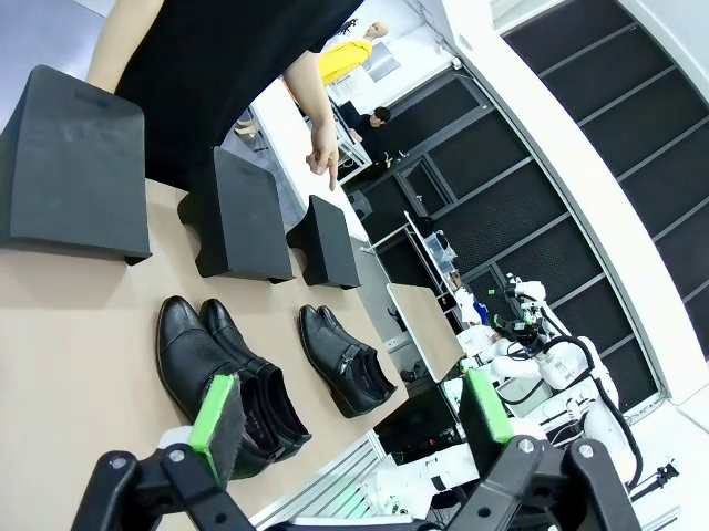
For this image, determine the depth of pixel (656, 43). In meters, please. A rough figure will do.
3.1m
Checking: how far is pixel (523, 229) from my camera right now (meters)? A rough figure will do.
4.2m
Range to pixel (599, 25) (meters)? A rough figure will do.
3.4m
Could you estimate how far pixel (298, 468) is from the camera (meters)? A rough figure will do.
0.6m
